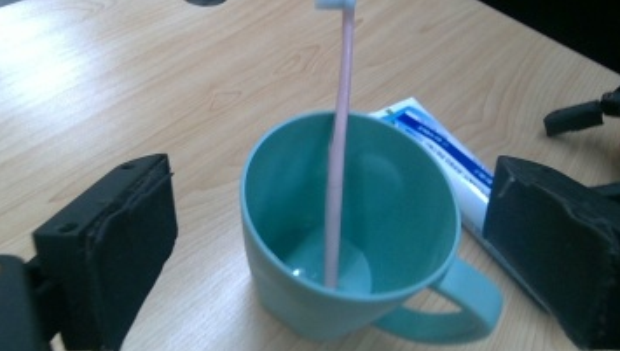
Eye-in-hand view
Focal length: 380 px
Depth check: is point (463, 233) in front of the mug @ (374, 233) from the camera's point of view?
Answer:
no
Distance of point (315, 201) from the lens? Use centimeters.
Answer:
22.4 cm
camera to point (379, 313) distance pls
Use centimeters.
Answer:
14.8 cm
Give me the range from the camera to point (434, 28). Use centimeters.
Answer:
40.5 cm
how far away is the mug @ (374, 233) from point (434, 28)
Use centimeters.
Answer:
28.3 cm
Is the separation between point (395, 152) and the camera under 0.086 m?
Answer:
no
